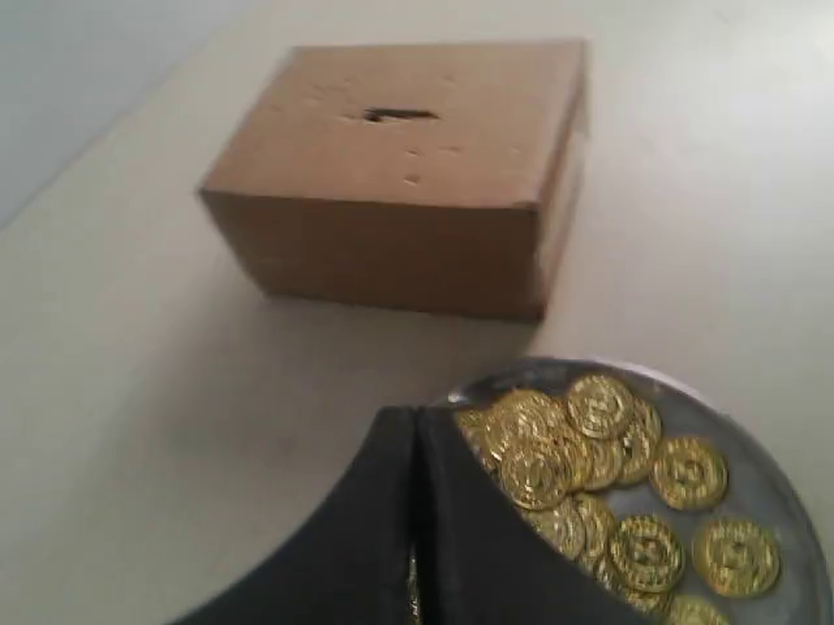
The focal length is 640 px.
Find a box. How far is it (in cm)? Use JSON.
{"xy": [395, 176], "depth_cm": 32.3}
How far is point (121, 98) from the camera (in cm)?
60.9
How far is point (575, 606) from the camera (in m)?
0.061
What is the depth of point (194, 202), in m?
0.515
